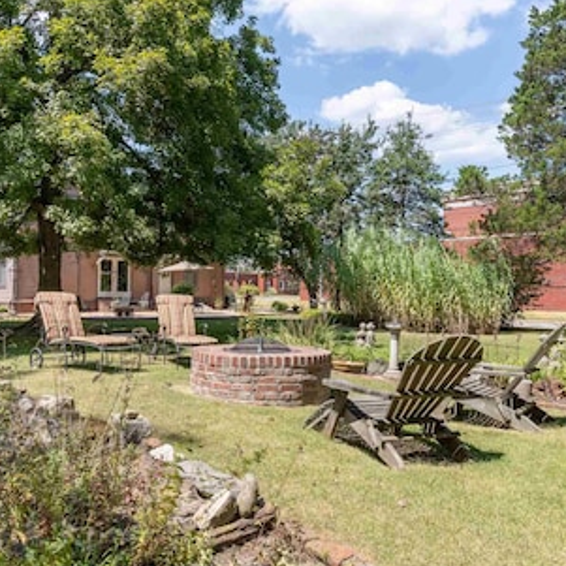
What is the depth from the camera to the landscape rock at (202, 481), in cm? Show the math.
Edges: (176, 463), (230, 488)
Physical size across the view ≈ 36.3 cm
Apparent size = √((230 - 176)² + (488 - 463)²) = 60 px
Focal length ≈ 570 px
Distance from the camera = focal length · physical size / apparent size = 570 · 36.3 / 60 = 344.9 cm
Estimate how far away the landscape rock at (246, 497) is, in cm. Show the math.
Edges: (248, 473), (246, 517)
Physical size across the view ≈ 23.8 cm
Apparent size = √((248 - 246)² + (517 - 473)²) = 44 px
Distance from the camera = focal length · physical size / apparent size = 570 · 23.8 / 44 = 308.3 cm
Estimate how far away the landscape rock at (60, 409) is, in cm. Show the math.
Edges: (36, 405), (77, 410)
Physical size across the view ≈ 32.6 cm
Apparent size = √((77 - 36)² + (410 - 405)²) = 41 px
Distance from the camera = focal length · physical size / apparent size = 570 · 32.6 / 41 = 453.2 cm
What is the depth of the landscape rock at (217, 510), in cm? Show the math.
Edges: (194, 526), (236, 498)
Physical size across the view ≈ 25.9 cm
Apparent size = √((236 - 194)² + (526 - 498)²) = 50 px
Distance from the camera = focal length · physical size / apparent size = 570 · 25.9 / 50 = 295.3 cm
